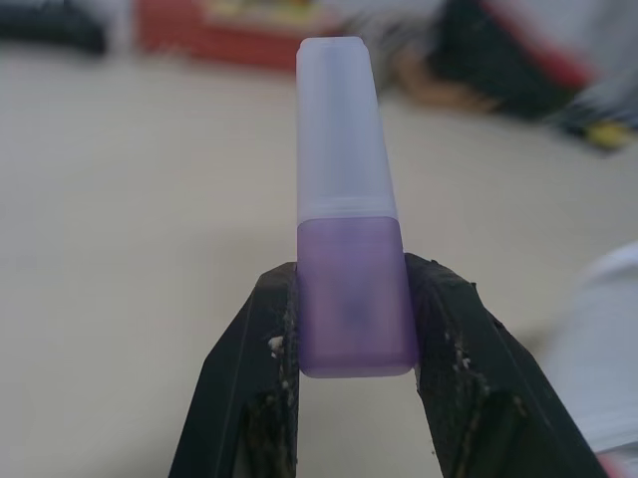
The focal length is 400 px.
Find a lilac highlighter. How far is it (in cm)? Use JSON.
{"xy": [355, 309], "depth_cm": 8.4}
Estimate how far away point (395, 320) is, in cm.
8.2
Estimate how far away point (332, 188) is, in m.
0.102
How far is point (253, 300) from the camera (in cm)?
7.6
